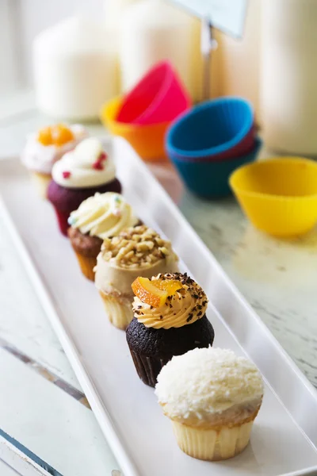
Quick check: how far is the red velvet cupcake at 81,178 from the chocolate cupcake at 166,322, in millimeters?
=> It comes to 212 millimeters.
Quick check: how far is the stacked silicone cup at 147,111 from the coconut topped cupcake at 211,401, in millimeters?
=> It comes to 419 millimeters.
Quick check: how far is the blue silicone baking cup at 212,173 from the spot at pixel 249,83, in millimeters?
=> It comes to 190 millimeters.
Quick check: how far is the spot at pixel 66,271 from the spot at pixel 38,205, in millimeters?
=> It comes to 118 millimeters.
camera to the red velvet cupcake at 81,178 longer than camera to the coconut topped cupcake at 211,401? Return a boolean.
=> true
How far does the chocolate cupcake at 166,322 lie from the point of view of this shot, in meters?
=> It's roughly 0.701 meters from the lens.
